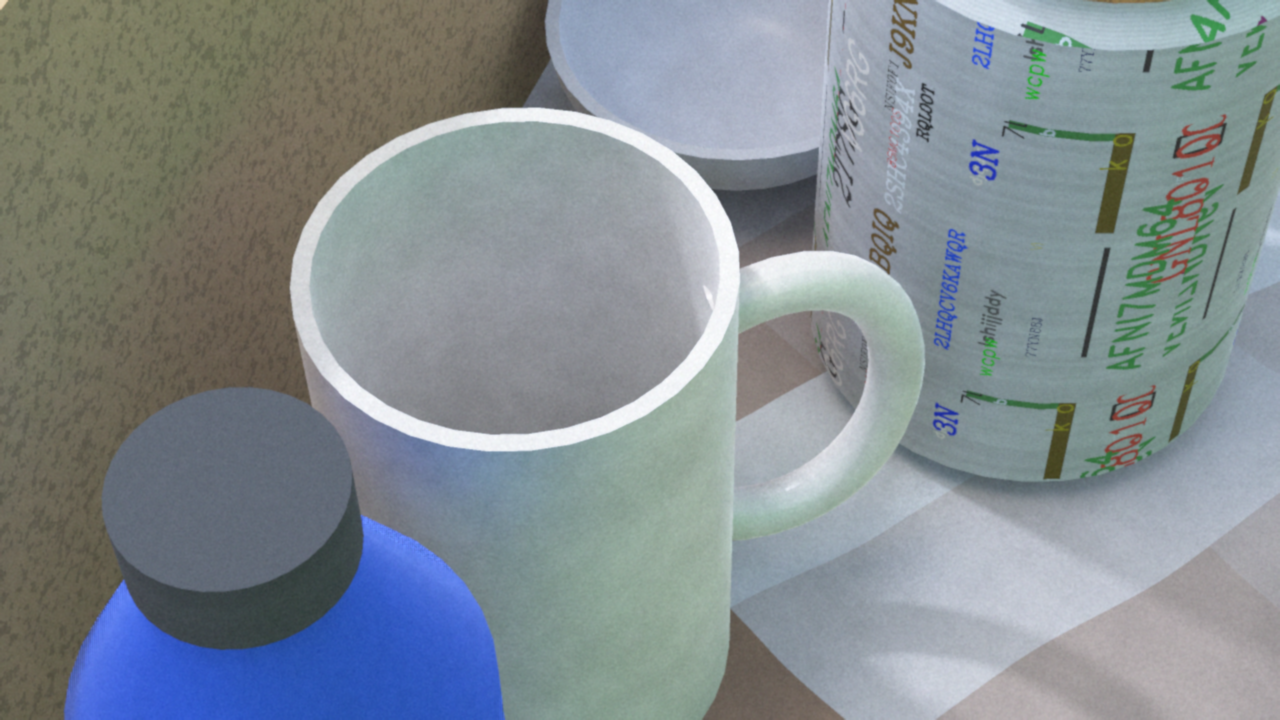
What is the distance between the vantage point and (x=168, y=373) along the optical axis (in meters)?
0.40

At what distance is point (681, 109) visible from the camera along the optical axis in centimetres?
53.4

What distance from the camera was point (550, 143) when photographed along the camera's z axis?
390mm

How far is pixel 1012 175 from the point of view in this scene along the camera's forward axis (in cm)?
39.9

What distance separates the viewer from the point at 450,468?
0.35 m

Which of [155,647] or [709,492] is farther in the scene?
[709,492]

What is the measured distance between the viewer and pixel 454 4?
48.0cm

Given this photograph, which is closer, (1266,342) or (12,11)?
(12,11)

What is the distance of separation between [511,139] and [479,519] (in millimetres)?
69

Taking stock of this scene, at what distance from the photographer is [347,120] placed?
1.454 ft

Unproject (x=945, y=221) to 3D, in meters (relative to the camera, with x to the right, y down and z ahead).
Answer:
(0.055, -0.025, 0.415)

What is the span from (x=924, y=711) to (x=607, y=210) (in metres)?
0.12

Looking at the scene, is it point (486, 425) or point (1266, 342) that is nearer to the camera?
point (486, 425)

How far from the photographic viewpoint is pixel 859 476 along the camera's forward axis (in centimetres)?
43.0

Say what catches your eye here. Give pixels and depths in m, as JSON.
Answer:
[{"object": "mug", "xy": [563, 330], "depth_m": 0.429}]

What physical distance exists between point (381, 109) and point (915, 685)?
0.502 ft

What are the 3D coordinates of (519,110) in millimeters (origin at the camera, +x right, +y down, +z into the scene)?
(-20, -42, 387)

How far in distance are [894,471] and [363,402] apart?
157 mm
